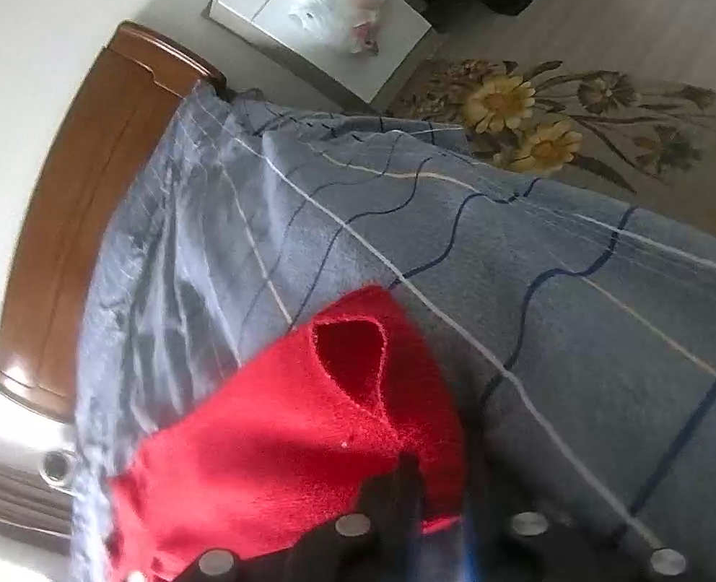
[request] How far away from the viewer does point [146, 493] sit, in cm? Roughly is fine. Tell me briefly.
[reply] Roughly 36 centimetres from the viewpoint.
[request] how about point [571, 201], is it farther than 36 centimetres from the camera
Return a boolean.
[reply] false
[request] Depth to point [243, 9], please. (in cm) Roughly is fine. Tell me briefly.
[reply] Close to 119 centimetres.
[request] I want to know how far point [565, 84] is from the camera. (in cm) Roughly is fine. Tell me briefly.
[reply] That's 86 centimetres.
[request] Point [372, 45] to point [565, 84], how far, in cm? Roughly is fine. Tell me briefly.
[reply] Roughly 73 centimetres in a straight line.
